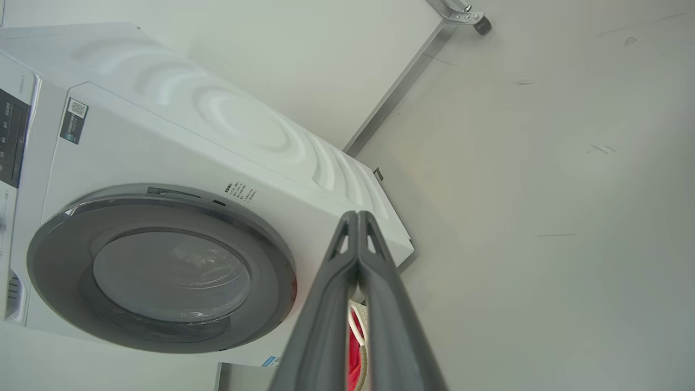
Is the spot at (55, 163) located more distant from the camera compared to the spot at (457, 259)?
no
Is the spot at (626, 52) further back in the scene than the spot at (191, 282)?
no
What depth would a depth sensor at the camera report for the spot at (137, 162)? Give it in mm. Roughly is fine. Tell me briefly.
The camera is 389 mm from the spot at (137, 162).
